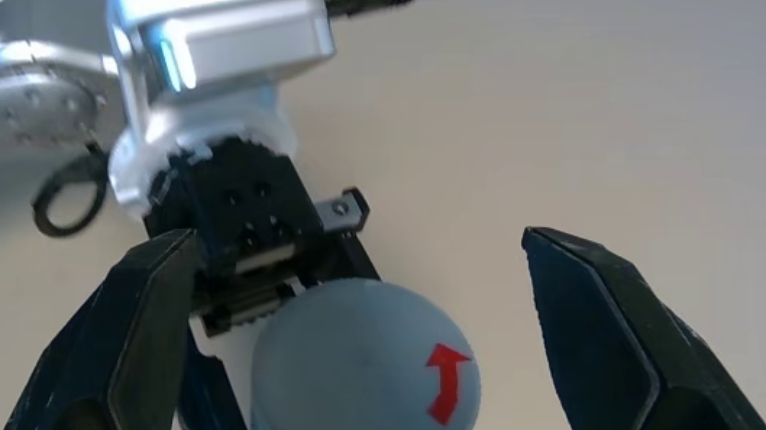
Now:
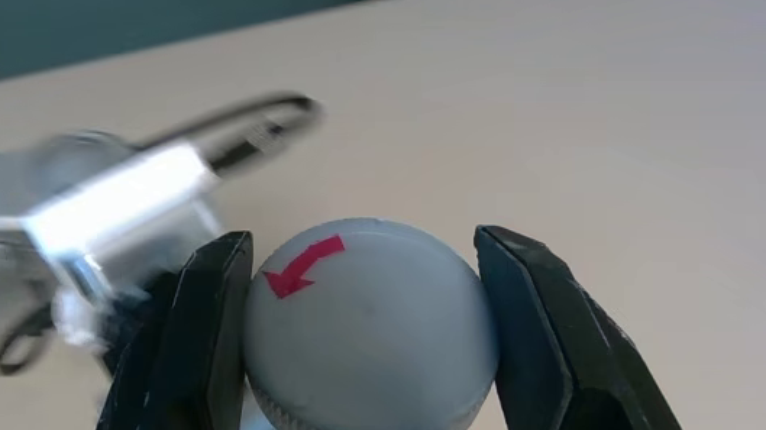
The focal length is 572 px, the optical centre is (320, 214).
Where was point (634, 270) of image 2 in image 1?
[684, 219]
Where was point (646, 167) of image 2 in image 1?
[703, 120]
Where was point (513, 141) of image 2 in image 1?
[563, 81]
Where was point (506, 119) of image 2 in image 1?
[557, 59]
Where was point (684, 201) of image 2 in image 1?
[741, 157]
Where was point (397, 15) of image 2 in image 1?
out of view
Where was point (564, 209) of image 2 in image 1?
[613, 152]
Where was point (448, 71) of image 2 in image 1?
[499, 6]
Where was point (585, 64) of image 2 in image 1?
[645, 13]
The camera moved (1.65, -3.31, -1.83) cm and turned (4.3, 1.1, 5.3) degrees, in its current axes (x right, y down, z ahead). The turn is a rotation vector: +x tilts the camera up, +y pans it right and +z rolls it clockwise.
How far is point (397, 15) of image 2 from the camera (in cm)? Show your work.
Match in image 1: out of view, so can't triangulate
Depth ≈ 82.1 cm
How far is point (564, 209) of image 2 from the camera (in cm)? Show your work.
Match in image 1: (613, 152)
Lens distortion: small
With the camera's turn undone = (613, 152) rotated by (-4.3, -1.1, -5.3) degrees = (592, 170)
Disparity in y = 170 − 209 = -39 px
Pixels from centre = 170 − 214 = -44 px
Depth = (focal length × move down − pixels from centre × move ahead) / disparity = (572 × (-3.31) − (-44) × (-1.83)) / (-39) = (-1893.32 − 80.52) / (-39) = -1973.84 / (-39) = 50.6 cm
